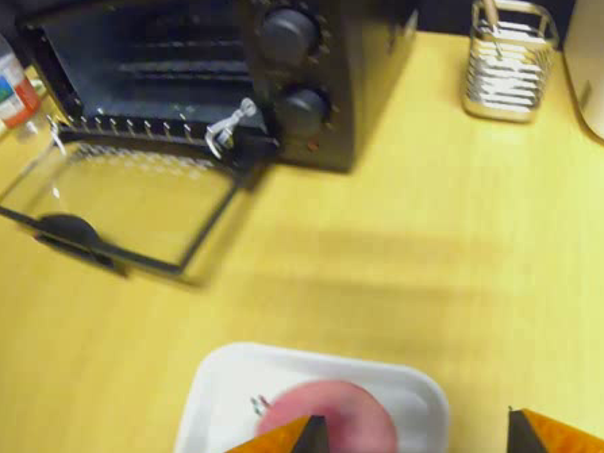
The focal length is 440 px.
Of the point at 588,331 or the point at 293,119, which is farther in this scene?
the point at 293,119

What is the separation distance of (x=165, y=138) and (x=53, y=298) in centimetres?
18.0

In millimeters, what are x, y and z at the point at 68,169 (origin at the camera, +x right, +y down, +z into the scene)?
(-258, -69, 430)

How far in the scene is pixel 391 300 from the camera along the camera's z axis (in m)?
0.275

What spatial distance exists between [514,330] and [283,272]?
16.0cm

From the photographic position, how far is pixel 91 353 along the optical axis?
0.292 meters

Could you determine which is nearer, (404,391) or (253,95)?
(404,391)

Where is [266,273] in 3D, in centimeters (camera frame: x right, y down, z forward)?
(-2.5, 3.7, 30.8)

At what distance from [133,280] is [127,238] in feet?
0.151

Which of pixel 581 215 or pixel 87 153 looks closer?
pixel 581 215

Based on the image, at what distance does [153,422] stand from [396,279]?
0.196 meters

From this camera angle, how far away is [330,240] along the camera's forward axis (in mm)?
317

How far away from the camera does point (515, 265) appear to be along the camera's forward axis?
27.1 cm

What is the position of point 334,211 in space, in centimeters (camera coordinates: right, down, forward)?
(2.4, -1.3, 33.5)

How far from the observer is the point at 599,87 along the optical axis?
303 millimetres

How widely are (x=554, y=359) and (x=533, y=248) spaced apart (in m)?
0.094

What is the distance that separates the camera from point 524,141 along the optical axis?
352 mm

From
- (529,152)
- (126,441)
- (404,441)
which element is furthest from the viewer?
(529,152)

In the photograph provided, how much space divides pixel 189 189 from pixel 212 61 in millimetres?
184

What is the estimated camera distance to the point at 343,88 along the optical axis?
0.918 feet

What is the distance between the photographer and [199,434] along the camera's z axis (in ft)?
0.753

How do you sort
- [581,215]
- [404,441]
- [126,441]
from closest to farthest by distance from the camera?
1. [404,441]
2. [126,441]
3. [581,215]

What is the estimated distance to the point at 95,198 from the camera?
392 mm
